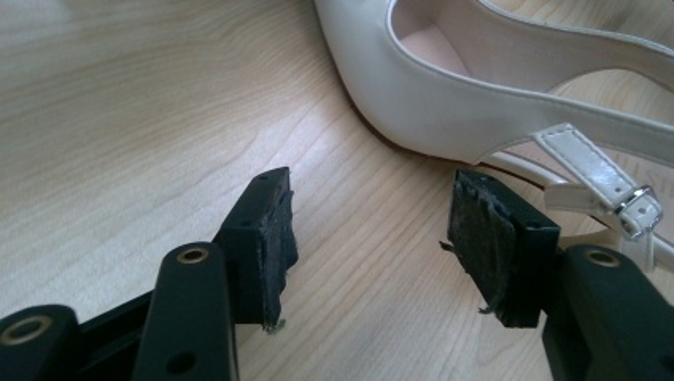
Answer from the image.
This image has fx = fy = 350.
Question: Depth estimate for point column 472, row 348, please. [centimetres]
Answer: Point column 472, row 348 sits 13.9 cm from the camera.

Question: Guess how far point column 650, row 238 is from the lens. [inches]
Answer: From the viewpoint of this photo, point column 650, row 238 is 4.2 in away.

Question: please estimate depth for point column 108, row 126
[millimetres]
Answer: Measured from the camera, point column 108, row 126 is 123 mm away.

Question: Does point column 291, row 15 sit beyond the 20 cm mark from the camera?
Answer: no

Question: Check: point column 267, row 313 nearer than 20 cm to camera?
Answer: yes

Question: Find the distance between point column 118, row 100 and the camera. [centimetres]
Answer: Seen from the camera, point column 118, row 100 lies at a depth of 12.7 cm.

